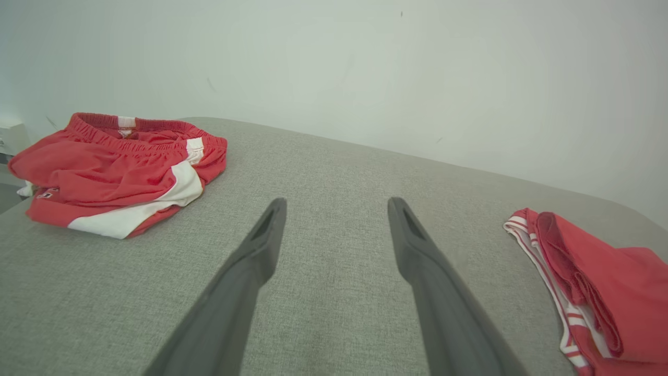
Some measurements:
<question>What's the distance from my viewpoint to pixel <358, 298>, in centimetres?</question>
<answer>20.5</answer>
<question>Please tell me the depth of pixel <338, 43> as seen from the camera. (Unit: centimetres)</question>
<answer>53.7</answer>
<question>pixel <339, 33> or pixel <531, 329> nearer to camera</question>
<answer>pixel <531, 329></answer>
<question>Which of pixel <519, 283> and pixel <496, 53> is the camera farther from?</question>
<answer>pixel <496, 53></answer>
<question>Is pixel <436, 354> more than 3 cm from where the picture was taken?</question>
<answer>Yes.</answer>
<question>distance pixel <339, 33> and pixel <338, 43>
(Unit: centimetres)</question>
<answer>1.9</answer>
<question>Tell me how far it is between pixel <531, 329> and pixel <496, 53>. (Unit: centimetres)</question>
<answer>57.3</answer>
